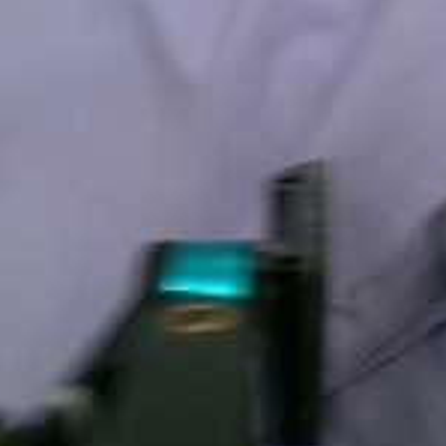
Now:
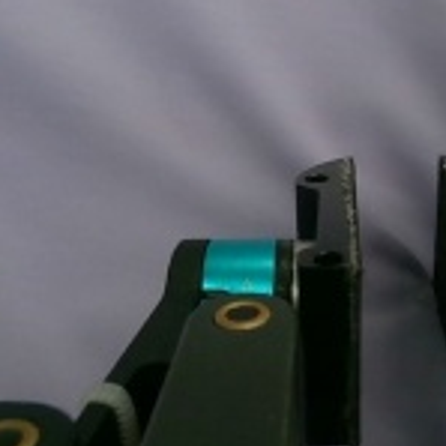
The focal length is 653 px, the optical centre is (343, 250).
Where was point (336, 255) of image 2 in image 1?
on the gripper
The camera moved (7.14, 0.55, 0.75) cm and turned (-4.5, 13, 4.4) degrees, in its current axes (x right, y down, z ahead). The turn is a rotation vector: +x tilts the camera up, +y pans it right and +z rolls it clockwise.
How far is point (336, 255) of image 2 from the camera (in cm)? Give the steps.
Match in image 1: it moves with the camera, so can't triangulate
Depth ≈ 8.2 cm
